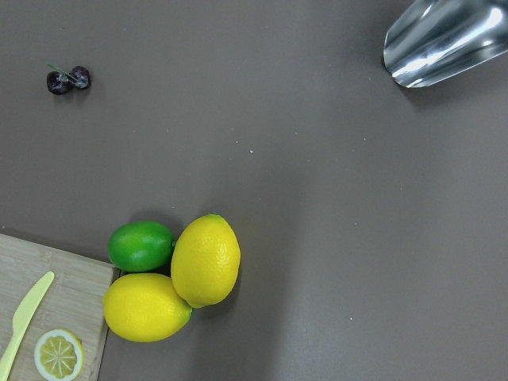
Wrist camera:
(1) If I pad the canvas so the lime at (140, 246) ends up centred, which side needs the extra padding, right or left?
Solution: left
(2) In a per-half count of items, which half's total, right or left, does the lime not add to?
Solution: right
